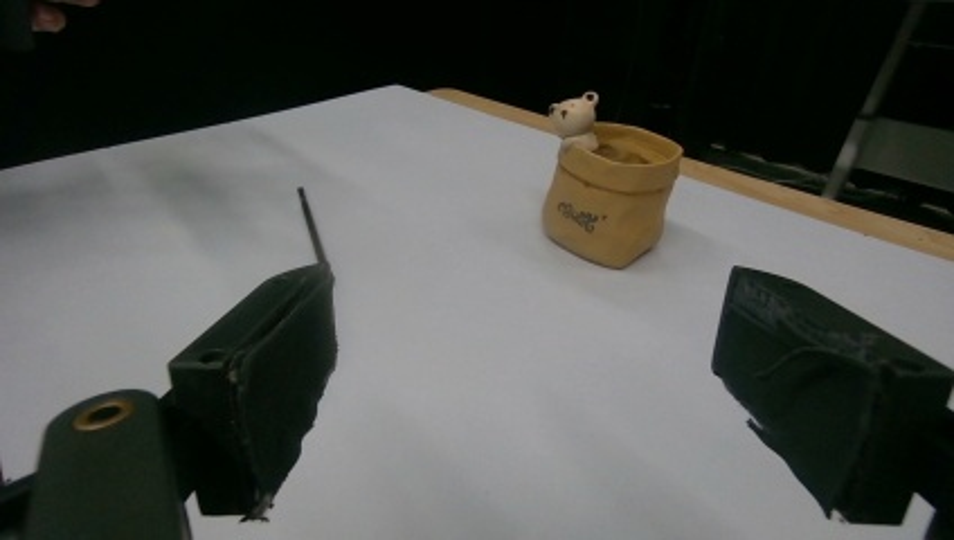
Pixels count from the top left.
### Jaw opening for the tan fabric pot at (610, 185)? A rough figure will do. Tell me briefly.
Measured across, the tan fabric pot at (610, 185) comes to 8 cm.

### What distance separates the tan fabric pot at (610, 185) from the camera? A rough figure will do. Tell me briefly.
The tan fabric pot at (610, 185) sits 30 cm from the camera.

